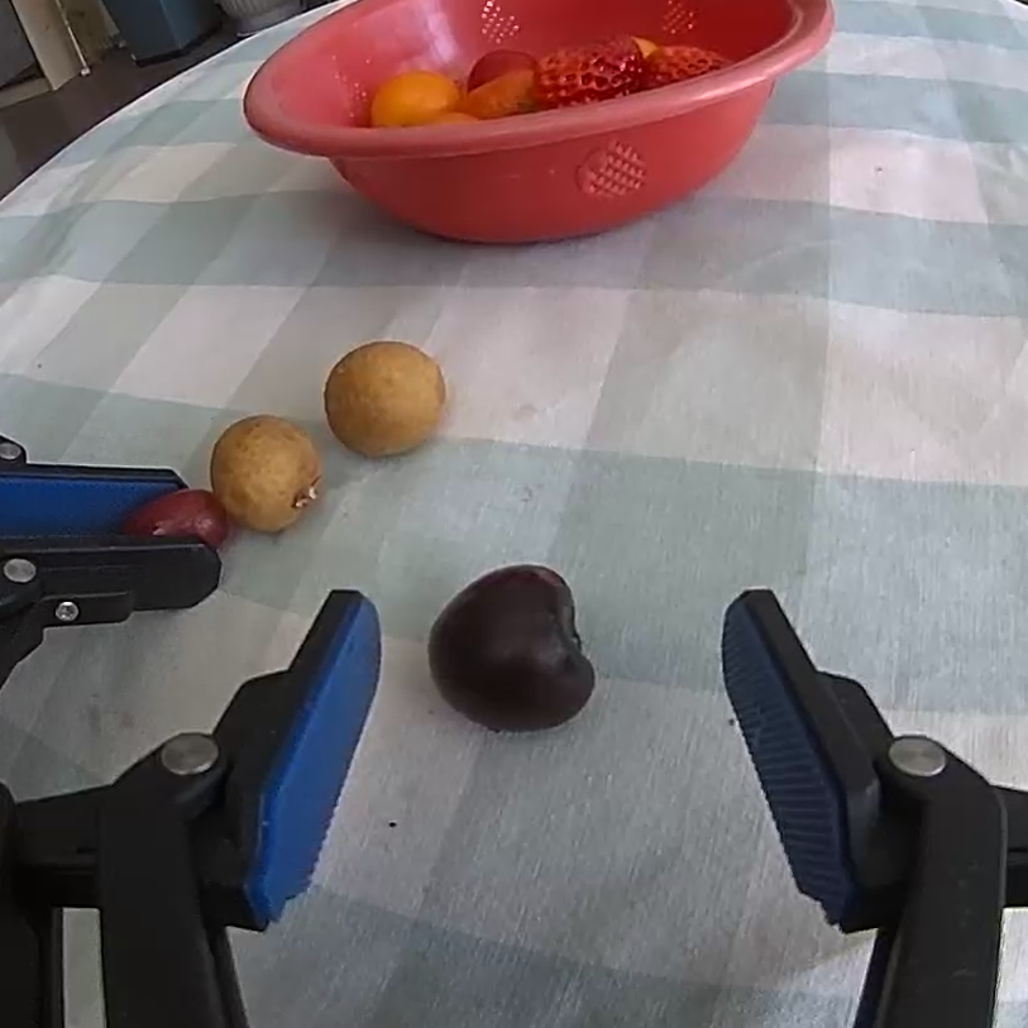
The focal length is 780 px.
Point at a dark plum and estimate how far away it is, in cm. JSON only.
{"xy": [512, 646], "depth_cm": 12.6}
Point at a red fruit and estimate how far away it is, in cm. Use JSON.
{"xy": [190, 514], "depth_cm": 16.8}
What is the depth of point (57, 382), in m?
0.24
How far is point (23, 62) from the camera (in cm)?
248.8
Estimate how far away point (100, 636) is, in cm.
16.3
